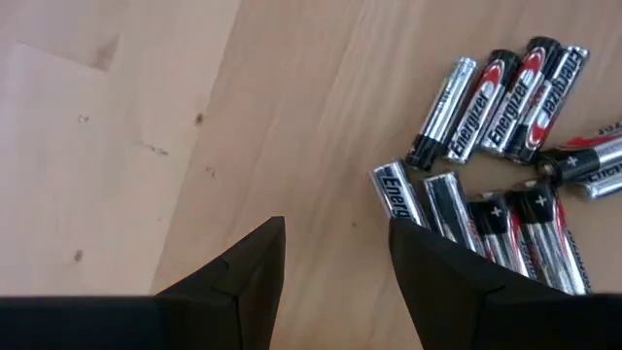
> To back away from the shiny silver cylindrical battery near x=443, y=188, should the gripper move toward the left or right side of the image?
Left.
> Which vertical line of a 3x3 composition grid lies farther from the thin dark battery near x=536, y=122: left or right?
Left.
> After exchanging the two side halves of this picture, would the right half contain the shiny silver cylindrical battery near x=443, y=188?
No.
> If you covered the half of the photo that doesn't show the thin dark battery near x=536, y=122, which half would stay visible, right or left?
Right.
